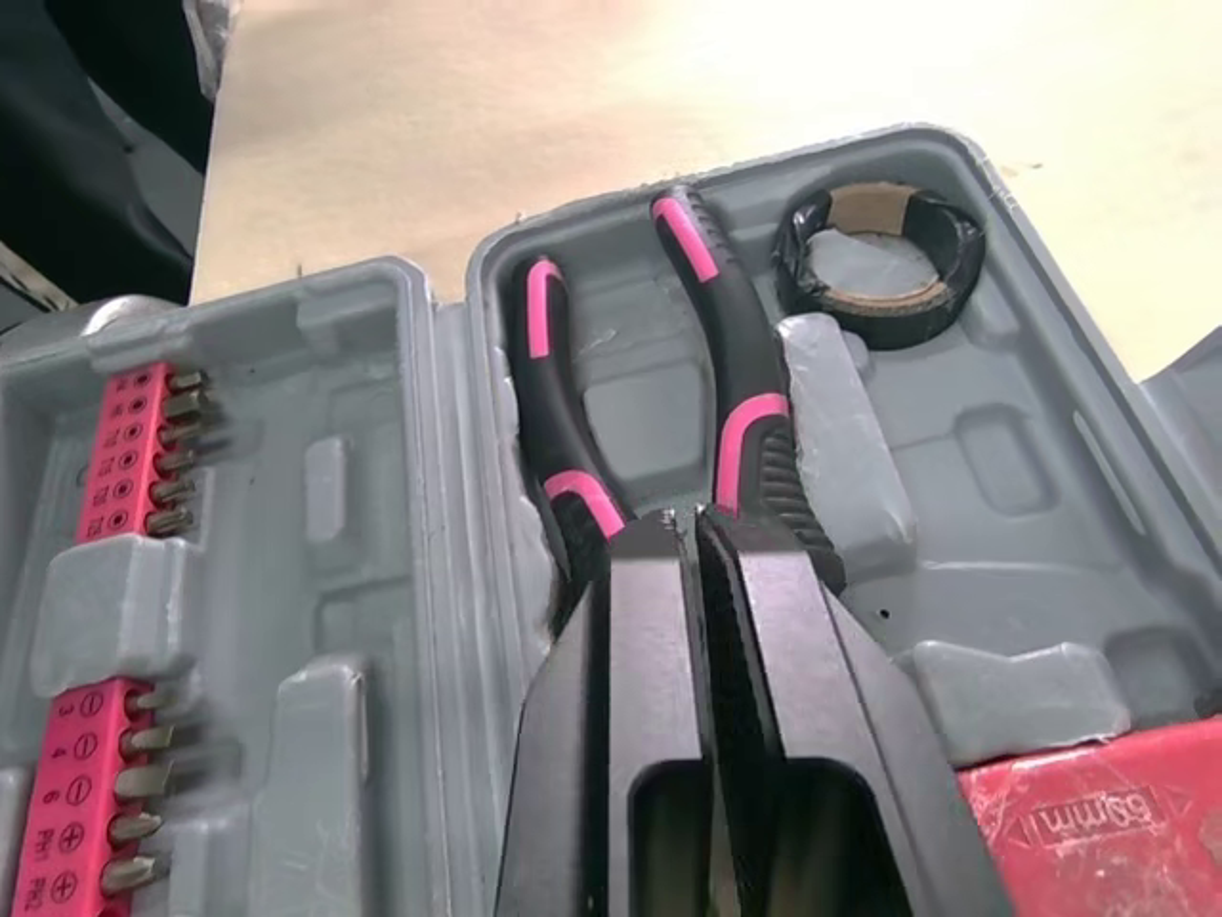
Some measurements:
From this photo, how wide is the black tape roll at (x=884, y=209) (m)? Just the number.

0.044

